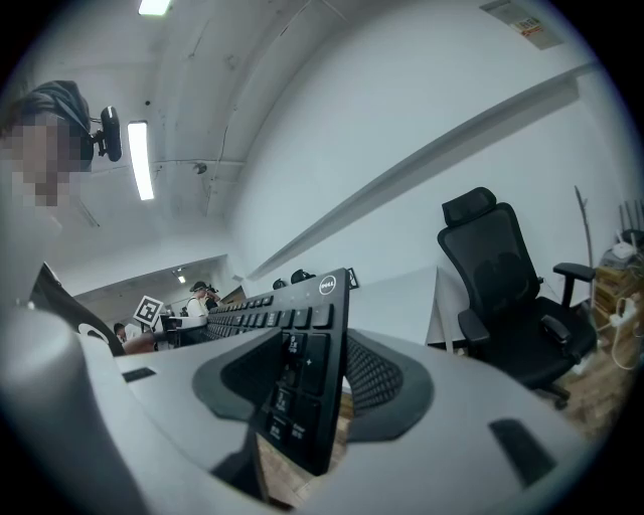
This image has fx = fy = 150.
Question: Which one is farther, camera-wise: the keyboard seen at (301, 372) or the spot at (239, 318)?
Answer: The spot at (239, 318)

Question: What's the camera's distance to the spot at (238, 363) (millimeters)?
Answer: 63 millimeters

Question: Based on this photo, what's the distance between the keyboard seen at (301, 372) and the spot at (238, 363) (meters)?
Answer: 0.051 meters

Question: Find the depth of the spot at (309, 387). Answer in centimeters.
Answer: 8.3 centimeters

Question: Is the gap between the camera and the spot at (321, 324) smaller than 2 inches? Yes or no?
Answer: No

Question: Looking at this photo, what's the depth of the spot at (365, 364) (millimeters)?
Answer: 75 millimeters

